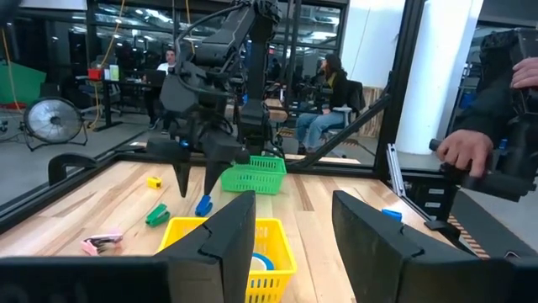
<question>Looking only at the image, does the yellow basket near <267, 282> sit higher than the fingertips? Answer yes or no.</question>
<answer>No.</answer>
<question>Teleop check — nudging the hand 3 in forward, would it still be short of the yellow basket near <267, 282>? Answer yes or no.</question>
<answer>Yes.</answer>
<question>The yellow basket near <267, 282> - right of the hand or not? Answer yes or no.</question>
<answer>No.</answer>
